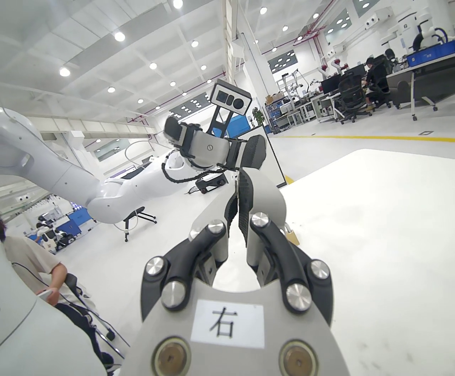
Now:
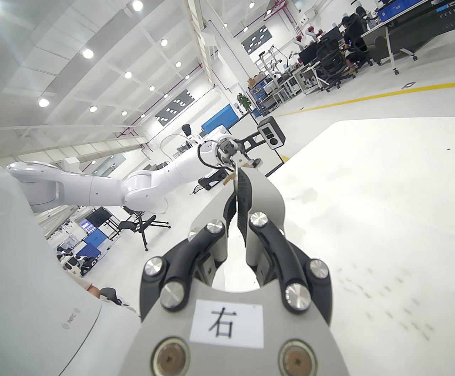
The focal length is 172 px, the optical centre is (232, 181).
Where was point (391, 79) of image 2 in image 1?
[408, 124]
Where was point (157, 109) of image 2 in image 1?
[173, 105]
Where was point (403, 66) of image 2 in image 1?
[422, 114]
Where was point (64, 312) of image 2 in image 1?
out of view
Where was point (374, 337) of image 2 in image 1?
out of view
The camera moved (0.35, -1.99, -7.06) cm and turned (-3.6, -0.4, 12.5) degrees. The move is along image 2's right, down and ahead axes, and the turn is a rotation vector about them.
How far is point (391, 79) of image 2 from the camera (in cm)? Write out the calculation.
In image 1: (408, 124)
Lens distortion: too large to triangulate
Estimated depth: about 229.0 cm
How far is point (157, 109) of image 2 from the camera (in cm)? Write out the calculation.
In image 1: (173, 105)
Lens distortion: small
Corrected for the turn = (173, 105) rotated by (3.6, 0.4, -12.5) degrees = (156, 107)
Shift in y = 107 - 109 = -2 px, too small to triangulate
Estimated depth: about 593.9 cm
